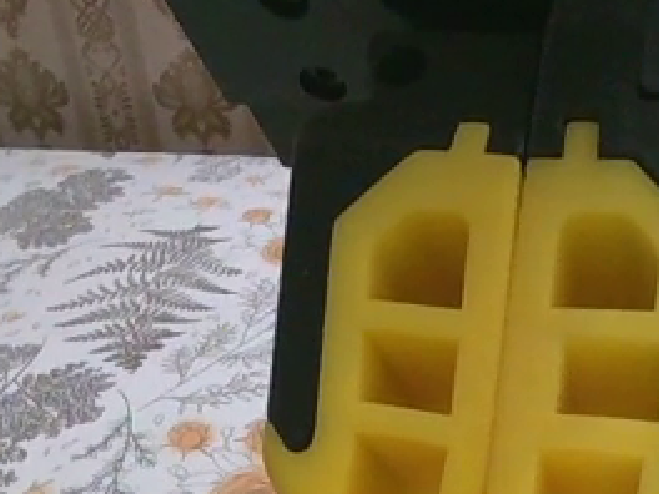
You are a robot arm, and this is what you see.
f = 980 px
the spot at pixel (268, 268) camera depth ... 56.6 centimeters
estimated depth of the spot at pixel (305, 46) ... 12.9 centimeters
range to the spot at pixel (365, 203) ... 10.8 centimeters
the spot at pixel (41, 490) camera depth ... 40.9 centimeters
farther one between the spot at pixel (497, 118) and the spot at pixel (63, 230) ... The spot at pixel (63, 230)
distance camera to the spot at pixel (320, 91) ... 13.6 centimeters
